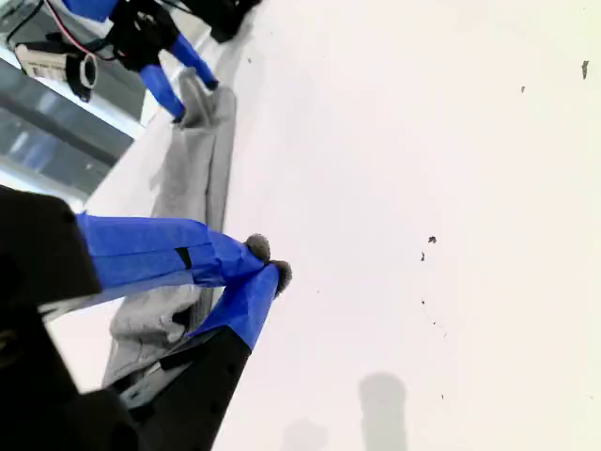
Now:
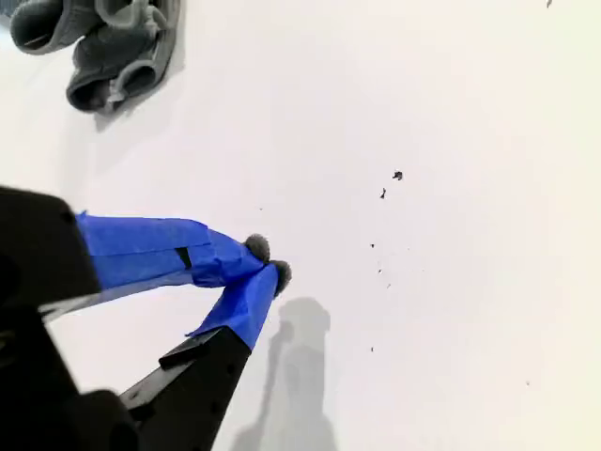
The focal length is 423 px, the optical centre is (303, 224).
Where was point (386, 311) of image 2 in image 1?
[448, 357]
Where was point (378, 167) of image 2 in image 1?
[414, 237]
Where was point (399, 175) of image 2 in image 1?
[433, 239]
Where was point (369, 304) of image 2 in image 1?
[431, 355]
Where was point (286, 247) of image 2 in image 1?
[346, 321]
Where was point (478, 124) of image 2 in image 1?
[489, 187]
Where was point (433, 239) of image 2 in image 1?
[475, 285]
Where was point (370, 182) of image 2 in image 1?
[409, 251]
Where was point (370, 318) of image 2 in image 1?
[434, 367]
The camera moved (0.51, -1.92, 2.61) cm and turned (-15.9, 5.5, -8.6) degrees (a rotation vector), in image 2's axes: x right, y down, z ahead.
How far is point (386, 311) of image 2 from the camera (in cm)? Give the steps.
Same point in image 1: (448, 357)
Lens distortion: small
Corrected for the turn = (448, 357) rotated by (15.9, -5.5, 8.6) degrees = (387, 250)
Parallax in y = 250 - 311 = -61 px
Pixels from centre = 250 - 224 = 26 px
Depth = (focal length * move down - pixels from centre * move ahead) / parallax = (423 * (-1.92) - 26 * 2.61) / (-61) = (-812.16 - 67.86) / (-61) = -880.02 / (-61) = 14.4 cm
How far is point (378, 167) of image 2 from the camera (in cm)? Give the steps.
Same point in image 1: (414, 237)
Lens distortion: small
Corrected for the turn = (414, 237) rotated by (15.9, -5.5, 8.6) degrees = (379, 133)
Parallax in y = 133 - 167 = -34 px
Pixels from centre = 133 - 224 = -91 px
Depth = (focal length * move down - pixels from centre * move ahead) / parallax = (423 * (-1.92) - (-91) * 2.61) / (-34) = (-812.16 - (-237.51)) / (-34) = -574.65 / (-34) = 16.9 cm
